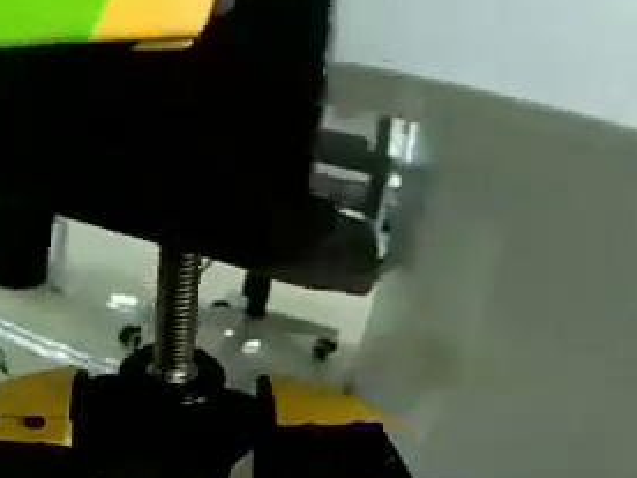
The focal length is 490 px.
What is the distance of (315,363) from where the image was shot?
1302mm

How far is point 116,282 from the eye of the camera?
4.931ft

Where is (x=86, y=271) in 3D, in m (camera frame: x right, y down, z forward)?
(-0.766, 0.130, 1.516)

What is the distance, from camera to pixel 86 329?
120.1 centimetres

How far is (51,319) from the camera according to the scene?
1178 millimetres

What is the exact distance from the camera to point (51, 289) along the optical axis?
132.3 centimetres

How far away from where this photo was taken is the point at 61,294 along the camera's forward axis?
4.301 feet

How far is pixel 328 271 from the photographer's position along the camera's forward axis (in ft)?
3.21

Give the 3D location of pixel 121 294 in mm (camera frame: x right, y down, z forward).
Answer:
(-603, 189, 1442)

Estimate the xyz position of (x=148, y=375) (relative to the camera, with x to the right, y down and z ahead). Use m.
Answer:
(-0.033, 0.029, 0.094)

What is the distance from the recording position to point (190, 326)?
0.309ft

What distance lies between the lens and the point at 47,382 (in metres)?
0.09
